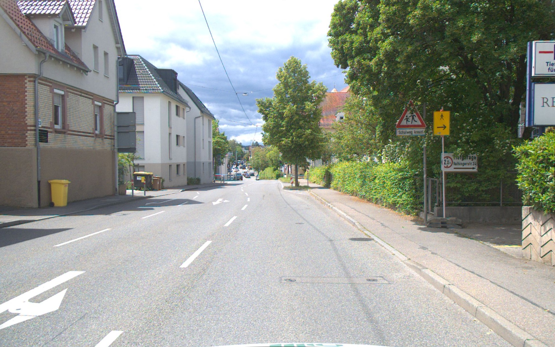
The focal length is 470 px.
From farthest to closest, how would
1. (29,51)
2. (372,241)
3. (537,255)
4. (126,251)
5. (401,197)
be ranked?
(29,51) → (401,197) → (372,241) → (126,251) → (537,255)

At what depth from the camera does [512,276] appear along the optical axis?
6.50m

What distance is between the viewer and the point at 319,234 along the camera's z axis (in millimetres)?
11613

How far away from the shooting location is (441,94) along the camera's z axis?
12973 mm

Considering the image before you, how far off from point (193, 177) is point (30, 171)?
3895 centimetres

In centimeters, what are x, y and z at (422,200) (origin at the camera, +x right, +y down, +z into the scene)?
(413, 83, 1368)

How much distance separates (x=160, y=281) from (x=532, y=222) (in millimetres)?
6108

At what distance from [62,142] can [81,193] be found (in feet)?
9.38

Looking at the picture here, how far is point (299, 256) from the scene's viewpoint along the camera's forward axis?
862cm

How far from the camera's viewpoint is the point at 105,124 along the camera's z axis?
26.1 m

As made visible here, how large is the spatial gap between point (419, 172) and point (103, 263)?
9.08m

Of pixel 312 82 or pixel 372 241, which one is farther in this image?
pixel 312 82

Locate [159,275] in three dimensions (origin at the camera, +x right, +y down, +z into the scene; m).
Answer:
(-1.82, 1.48, 6.91)

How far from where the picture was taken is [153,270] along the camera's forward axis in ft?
23.9

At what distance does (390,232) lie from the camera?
1135 cm

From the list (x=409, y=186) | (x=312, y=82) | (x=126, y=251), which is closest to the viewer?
(x=126, y=251)

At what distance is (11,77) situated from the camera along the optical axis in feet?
60.7

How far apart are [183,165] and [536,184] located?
4499 cm

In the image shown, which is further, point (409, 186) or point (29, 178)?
point (29, 178)

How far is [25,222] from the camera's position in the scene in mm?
14206

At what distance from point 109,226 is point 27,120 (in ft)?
27.3

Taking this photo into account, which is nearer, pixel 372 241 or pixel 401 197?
pixel 372 241

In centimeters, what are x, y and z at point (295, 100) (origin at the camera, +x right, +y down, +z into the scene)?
(116, -593, 4126)
